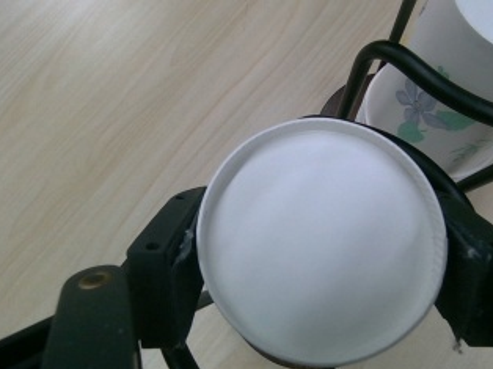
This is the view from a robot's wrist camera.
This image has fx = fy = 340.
the paper cup at x=324, y=242 how wide
approx. 5.4 centimeters
